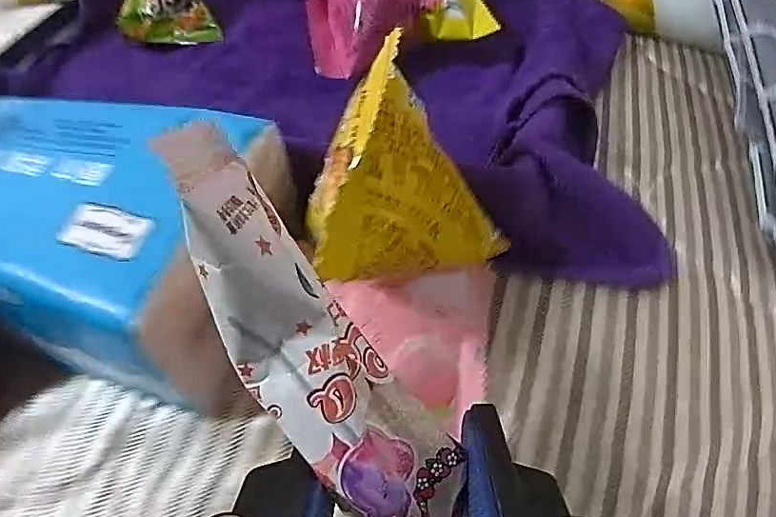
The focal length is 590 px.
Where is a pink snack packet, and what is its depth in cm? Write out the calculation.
Position in the image: (370, 441)
Edge pixels: (272, 415), (370, 344)
Apparent span = sqrt((370 - 272)**2 + (415 - 344)**2) = 121 px
Physical span ~ 2.1 cm
Distance = focal length * physical span / apparent span = 590 * 2.1 / 121 = 10.2 cm
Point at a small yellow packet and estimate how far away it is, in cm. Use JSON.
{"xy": [391, 209], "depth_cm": 14.2}
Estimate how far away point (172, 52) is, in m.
0.320
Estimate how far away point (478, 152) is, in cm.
22.5
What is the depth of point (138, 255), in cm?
14.0
